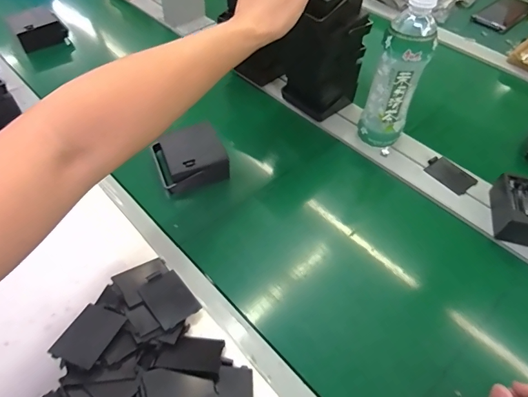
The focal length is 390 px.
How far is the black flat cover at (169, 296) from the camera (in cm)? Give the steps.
Edges: (155, 278), (183, 320)
Actual size ≈ 5.5 cm
Size in pixels = √((183 − 155)² + (320 − 278)²) = 50 px
Distance = focal length × actual size / size in pixels = 390 × 5.5 / 50 = 42.9 cm
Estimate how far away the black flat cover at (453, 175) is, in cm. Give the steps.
Edges: (428, 160), (469, 188)
Actual size ≈ 7.1 cm
Size in pixels = √((469 − 428)² + (188 − 160)²) = 50 px
Distance = focal length × actual size / size in pixels = 390 × 7.1 / 50 = 55.4 cm
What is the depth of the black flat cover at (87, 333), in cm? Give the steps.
Edges: (107, 309), (67, 362)
Actual size ≈ 6.4 cm
Size in pixels = √((107 − 67)² + (362 − 309)²) = 66 px
Distance = focal length × actual size / size in pixels = 390 × 6.4 / 66 = 37.8 cm
